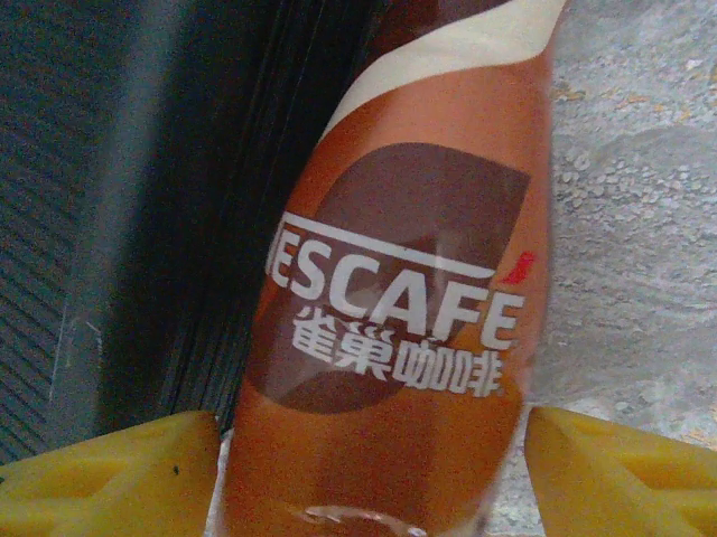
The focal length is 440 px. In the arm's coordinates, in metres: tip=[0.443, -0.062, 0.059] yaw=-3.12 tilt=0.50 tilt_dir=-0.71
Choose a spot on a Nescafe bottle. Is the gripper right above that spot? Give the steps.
Nescafe bottle: at (403, 336)
Going straight down, the gripper lands at: (370, 434)
Error right in the image: about 0.012 m
Error up in the image: about 0.027 m
Image right, in the arm's axes = (cos(yaw), sin(yaw)) = (cos(-3.12), sin(-3.12)) = (-1.000, -0.022)
Image up, in the arm's axes = (-sin(yaw), cos(yaw)) = (0.022, -1.000)
Move = error right * image right + error up * image up = 0.012 * (-1.000, -0.022) + 0.027 * (0.022, -1.000) = (-0.011, -0.027) m
Target = tip + move = (0.443, -0.062) + (-0.011, -0.027) = (0.432, -0.089) m
Distance to move = sqrt((-0.011)^2 + (-0.027)^2) = 0.029 m
Lined up (within 0.02 m)? 0.029 >= 0.02, so no
